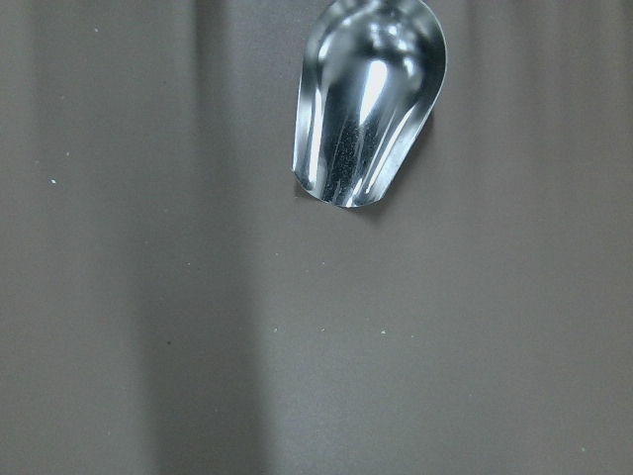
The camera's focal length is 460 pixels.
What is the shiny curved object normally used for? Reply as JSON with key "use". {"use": "scooping up loose material"}
Need depth of the metal scoop located at (x=369, y=110) from the camera. Use centimetres. Return JSON. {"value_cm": 31.9}
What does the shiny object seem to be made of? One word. Metal
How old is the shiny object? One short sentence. I can't tell its age from the photo.
How far is point (x=319, y=255) from me, looking through this camera? Use centimetres. Return JSON. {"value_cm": 34.6}
